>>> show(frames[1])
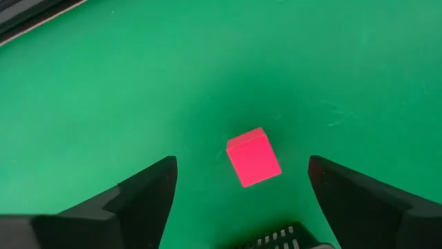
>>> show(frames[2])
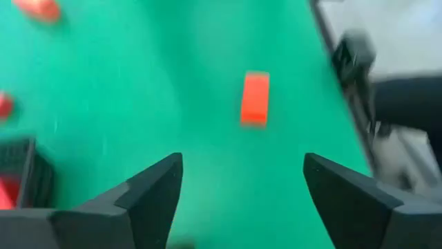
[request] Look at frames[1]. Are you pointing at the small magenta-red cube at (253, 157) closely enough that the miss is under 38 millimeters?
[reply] Yes.
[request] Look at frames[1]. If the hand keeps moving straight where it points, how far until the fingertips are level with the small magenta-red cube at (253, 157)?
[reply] 42 millimeters.
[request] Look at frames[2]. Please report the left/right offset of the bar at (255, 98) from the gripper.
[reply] Right: 30 millimeters.
